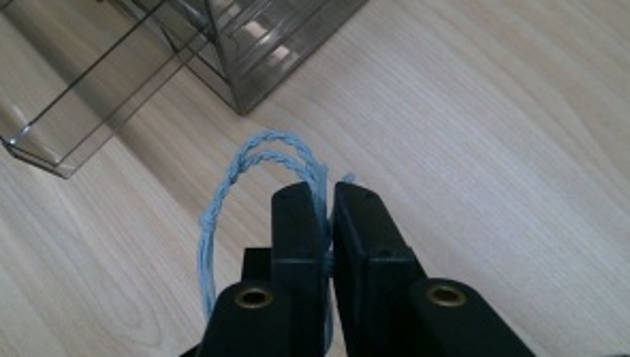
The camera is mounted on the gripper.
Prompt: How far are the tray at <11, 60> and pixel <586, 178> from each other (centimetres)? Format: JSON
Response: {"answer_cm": 31.8}

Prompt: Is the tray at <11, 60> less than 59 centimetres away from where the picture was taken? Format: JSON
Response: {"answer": true}

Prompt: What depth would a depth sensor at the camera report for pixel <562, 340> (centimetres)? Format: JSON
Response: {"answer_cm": 22.0}

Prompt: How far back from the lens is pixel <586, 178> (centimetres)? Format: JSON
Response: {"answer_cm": 24.1}

